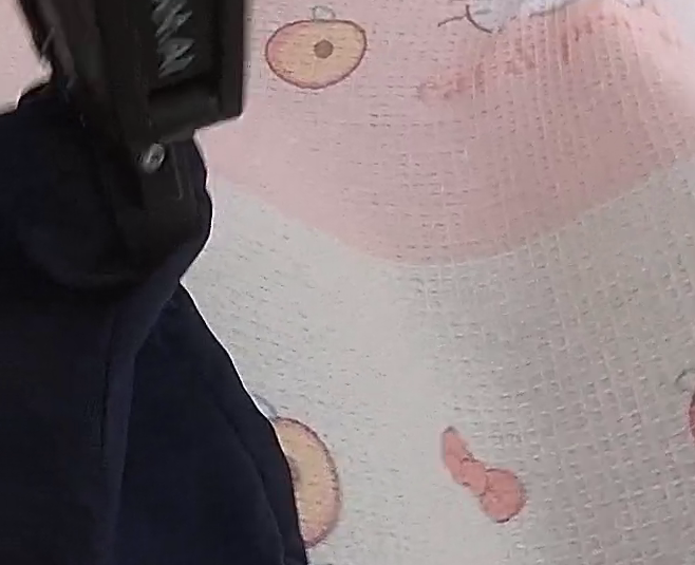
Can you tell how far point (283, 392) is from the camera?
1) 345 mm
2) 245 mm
2
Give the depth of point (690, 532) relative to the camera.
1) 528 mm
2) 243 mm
2
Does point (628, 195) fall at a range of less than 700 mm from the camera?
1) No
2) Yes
2
